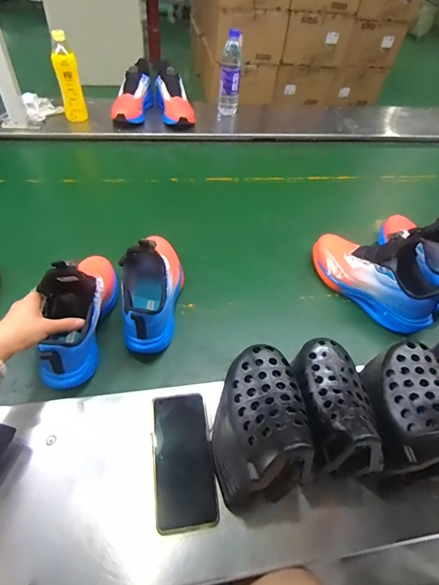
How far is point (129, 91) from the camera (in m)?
1.01
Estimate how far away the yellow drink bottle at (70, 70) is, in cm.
96.5
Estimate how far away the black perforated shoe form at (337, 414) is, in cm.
39.3
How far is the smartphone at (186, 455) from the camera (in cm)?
45.4
